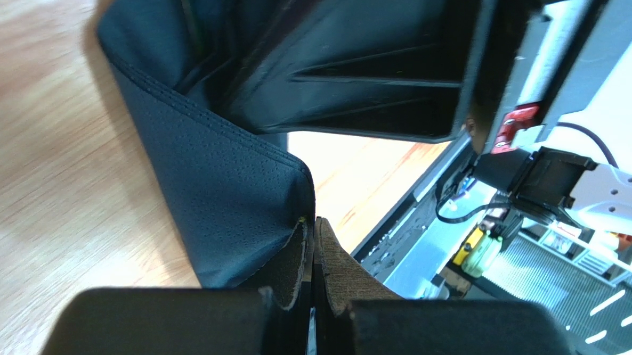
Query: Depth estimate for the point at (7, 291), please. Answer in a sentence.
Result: From the viewpoint of this photo, the point at (7, 291) is 0.105 metres away.
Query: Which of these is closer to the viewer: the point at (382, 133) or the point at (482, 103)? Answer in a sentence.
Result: From the camera's viewpoint, the closer of the point at (382, 133) and the point at (482, 103) is the point at (482, 103).
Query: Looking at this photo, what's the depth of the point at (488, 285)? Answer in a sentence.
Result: From the viewpoint of this photo, the point at (488, 285) is 3.766 metres away.
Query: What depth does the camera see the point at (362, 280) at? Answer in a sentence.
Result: In this image, the depth of the point at (362, 280) is roughly 0.082 metres.
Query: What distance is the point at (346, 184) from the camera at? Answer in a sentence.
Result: In this image, the depth of the point at (346, 184) is roughly 0.246 metres.
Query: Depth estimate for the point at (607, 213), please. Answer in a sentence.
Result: The point at (607, 213) sits 0.351 metres from the camera.
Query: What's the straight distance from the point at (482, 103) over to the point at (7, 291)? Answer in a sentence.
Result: The Euclidean distance from the point at (482, 103) to the point at (7, 291) measures 0.151 metres.
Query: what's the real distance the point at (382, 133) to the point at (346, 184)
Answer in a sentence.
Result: The direct distance between the point at (382, 133) and the point at (346, 184) works out to 0.134 metres.
